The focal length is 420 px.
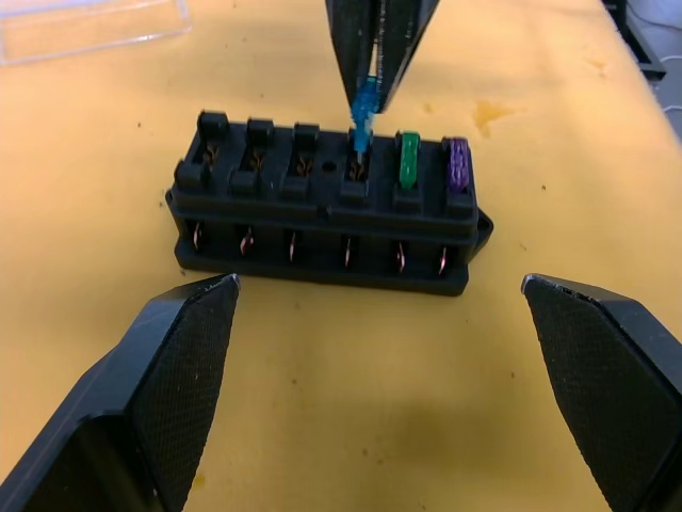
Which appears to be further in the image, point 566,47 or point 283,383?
point 566,47

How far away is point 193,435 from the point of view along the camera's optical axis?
0.241 feet

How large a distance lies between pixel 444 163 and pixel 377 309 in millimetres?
50

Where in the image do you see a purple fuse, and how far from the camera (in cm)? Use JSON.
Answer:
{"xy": [457, 164], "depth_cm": 12.5}

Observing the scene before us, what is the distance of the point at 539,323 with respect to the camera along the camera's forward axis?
0.310ft

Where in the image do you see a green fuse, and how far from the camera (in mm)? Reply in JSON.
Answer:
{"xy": [407, 160], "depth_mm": 125}

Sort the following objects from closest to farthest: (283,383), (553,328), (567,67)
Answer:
(553,328) < (283,383) < (567,67)

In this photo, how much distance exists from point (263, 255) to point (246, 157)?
3.2 cm

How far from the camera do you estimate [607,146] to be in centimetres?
17.4

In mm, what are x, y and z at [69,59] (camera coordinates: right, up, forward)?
(-131, 98, 202)

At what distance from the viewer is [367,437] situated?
0.355 ft

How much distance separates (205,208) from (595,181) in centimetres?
14.6

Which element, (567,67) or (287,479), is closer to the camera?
(287,479)

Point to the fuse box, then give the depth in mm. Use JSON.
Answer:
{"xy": [325, 213], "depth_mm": 124}

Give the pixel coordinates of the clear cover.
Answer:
(95, 27)

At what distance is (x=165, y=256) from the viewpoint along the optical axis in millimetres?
144

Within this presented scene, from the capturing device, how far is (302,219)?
0.12 meters

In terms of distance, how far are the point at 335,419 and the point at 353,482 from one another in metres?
0.02

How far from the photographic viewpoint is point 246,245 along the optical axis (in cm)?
13.1

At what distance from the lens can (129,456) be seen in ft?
0.19

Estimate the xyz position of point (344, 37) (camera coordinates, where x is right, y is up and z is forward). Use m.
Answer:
(0.002, 0.057, 0.108)

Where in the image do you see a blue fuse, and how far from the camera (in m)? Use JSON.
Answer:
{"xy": [364, 134], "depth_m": 0.130}
